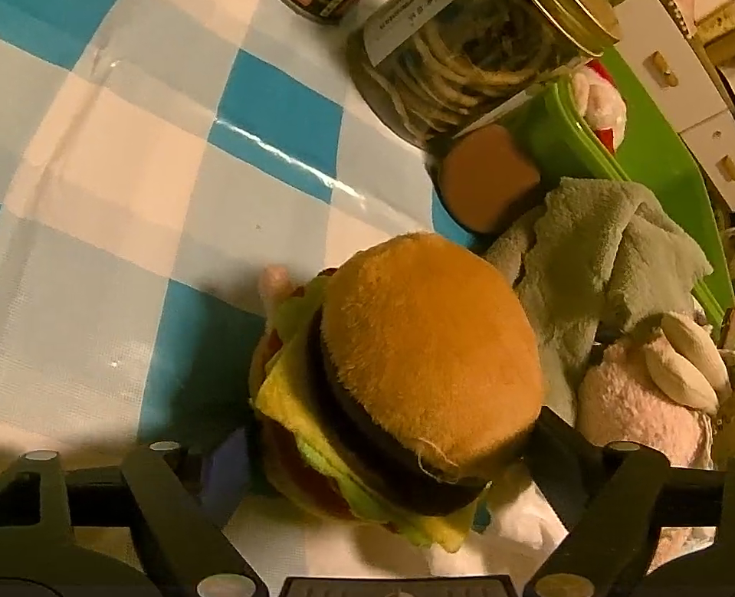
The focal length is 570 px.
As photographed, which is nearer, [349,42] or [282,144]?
[282,144]

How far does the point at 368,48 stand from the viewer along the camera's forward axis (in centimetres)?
25.0

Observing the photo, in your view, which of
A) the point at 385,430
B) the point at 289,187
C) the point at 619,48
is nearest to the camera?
the point at 385,430

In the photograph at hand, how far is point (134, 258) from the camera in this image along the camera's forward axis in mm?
156

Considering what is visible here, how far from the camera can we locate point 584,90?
10.21 inches

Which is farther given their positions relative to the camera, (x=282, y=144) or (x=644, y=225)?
(x=644, y=225)

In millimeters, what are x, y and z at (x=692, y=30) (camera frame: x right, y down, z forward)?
(744, -621, 1064)

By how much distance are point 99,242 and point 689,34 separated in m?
1.35

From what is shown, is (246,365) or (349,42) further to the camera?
(349,42)

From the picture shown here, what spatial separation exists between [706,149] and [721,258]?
1.23m

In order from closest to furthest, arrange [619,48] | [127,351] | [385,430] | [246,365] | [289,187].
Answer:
1. [385,430]
2. [127,351]
3. [246,365]
4. [289,187]
5. [619,48]

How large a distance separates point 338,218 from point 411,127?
0.07 m

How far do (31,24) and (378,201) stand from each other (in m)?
0.15

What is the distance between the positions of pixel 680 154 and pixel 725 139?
1154 mm

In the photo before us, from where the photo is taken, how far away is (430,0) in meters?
0.22

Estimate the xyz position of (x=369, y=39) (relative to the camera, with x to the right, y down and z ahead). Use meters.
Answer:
(0.000, -0.120, 0.248)

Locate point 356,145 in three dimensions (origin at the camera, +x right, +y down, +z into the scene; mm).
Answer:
(-5, -65, 241)

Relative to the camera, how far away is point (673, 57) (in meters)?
1.12

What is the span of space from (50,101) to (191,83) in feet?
0.18

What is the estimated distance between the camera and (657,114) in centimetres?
43.0

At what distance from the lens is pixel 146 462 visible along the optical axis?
0.09m

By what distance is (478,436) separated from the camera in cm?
11.5

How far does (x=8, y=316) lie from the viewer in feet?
0.41
